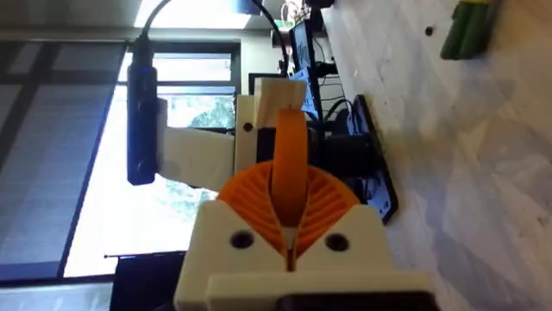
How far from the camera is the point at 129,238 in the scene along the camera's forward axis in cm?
216.4

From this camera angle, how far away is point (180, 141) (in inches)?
13.82

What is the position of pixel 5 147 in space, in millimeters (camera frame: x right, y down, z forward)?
(-2099, -29, 2411)

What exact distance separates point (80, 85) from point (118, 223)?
53.37 inches

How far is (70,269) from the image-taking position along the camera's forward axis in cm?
203.6

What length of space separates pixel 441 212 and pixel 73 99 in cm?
307.4

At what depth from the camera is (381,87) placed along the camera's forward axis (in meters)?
0.435

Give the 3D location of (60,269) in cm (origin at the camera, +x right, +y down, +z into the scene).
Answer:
(-140.2, 76.2, 201.6)

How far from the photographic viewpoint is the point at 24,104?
2.618 metres

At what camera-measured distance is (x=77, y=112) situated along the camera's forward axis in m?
2.607

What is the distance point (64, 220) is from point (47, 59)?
1620 millimetres

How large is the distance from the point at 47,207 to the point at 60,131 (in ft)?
2.102

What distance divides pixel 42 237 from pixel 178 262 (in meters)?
1.045

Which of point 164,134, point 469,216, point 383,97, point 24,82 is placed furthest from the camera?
point 24,82

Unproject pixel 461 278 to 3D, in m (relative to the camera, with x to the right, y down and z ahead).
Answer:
(0.160, 0.113, 0.278)

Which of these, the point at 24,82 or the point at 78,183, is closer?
the point at 78,183

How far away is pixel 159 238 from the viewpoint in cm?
218.0

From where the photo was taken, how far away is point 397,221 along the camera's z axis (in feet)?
1.296

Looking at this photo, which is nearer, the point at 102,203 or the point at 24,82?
the point at 102,203

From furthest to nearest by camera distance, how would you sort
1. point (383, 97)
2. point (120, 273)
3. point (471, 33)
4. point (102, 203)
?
point (102, 203)
point (120, 273)
point (383, 97)
point (471, 33)

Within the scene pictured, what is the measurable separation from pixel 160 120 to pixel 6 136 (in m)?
2.901

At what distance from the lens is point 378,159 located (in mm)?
432
